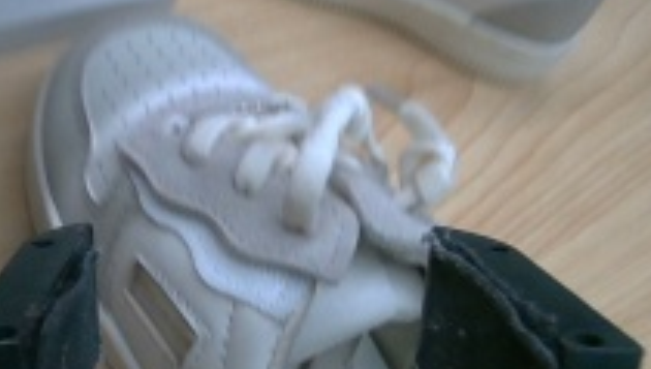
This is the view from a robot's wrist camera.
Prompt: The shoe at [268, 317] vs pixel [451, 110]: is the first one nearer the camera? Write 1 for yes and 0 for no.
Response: 1

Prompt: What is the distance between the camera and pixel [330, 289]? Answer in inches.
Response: 4.9

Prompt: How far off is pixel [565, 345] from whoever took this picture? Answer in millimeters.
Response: 75

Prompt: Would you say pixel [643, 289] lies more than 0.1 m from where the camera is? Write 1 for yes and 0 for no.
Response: 1

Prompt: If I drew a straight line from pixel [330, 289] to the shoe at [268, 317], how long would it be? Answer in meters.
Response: 0.013

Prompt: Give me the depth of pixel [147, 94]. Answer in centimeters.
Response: 15.8

